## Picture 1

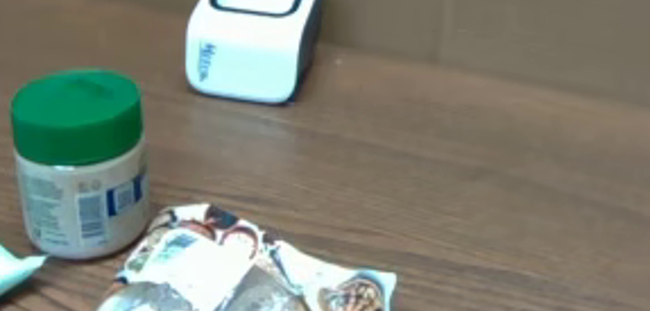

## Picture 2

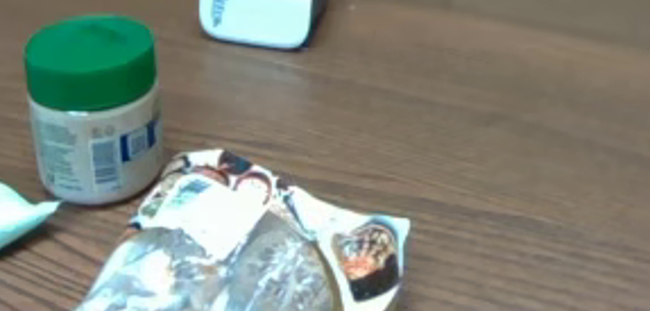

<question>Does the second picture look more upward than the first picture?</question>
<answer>no</answer>
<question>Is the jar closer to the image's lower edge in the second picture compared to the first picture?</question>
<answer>no</answer>
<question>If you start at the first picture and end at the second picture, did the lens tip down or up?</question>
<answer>down</answer>
